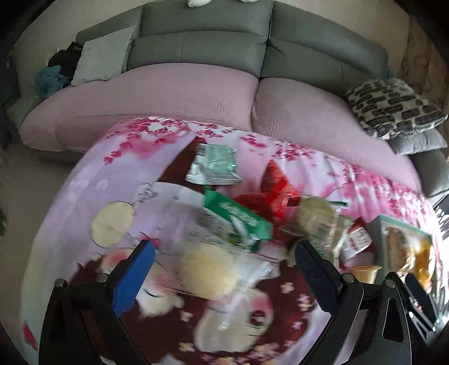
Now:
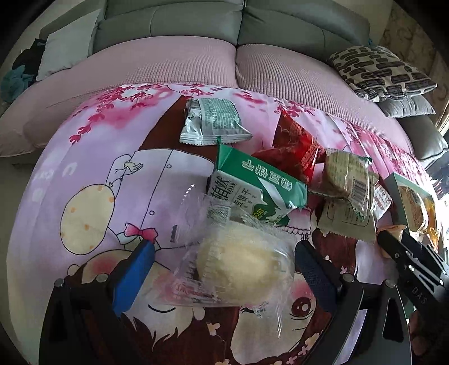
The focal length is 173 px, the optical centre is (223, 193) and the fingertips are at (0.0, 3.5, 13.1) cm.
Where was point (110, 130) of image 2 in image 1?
[136, 159]
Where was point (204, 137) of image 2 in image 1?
[204, 179]
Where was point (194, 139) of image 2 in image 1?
[197, 180]
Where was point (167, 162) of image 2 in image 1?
[175, 195]
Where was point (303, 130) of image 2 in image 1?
[282, 178]
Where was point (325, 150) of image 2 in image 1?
[298, 197]
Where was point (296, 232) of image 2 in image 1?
[264, 259]
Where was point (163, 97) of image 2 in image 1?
[181, 135]
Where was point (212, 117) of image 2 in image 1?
[212, 164]
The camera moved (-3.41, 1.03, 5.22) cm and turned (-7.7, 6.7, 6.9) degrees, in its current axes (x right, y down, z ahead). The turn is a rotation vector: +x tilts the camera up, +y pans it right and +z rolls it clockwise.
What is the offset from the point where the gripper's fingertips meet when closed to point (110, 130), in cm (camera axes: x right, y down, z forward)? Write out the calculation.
Match in image 1: (136, 159)
Lens distortion: too large to triangulate
Estimated depth: about 16.3 cm
Right of the camera: about -13.5 cm
Down from the camera: about -7.5 cm
Offset = (right, down, depth) - fingertips = (-13.5, -7.5, 16.3) - (0.0, 3.5, 13.1) = (-13.5, -11.0, 3.2) cm
Between the fingers? no
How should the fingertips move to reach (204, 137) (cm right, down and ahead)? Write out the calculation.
Match in image 1: (204, 179)
Lens distortion: too large to triangulate
Estimated depth: about 15.7 cm
Right of the camera: about -1.9 cm
Down from the camera: about -5.3 cm
Offset = (right, down, depth) - fingertips = (-1.9, -5.3, 15.7) - (0.0, 3.5, 13.1) = (-1.9, -8.8, 2.6) cm
Between the fingers? no
